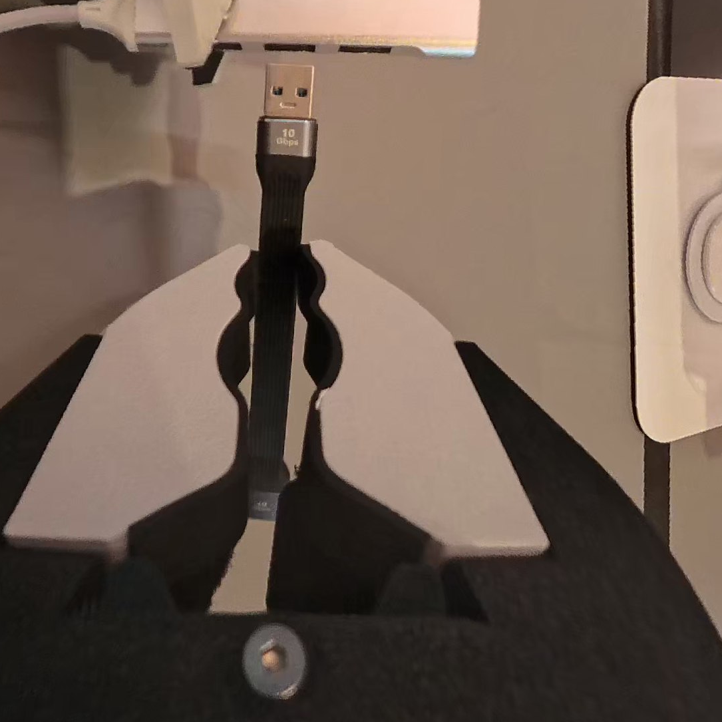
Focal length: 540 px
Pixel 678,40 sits 34.2 cm from the camera.
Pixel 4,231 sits 17.8 cm from the camera.
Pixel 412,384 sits 9.0 cm from the camera.
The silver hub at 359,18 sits 12.0 cm from the camera.
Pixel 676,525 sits 41.4 cm from the camera.
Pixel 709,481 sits 42.5 cm from the camera.
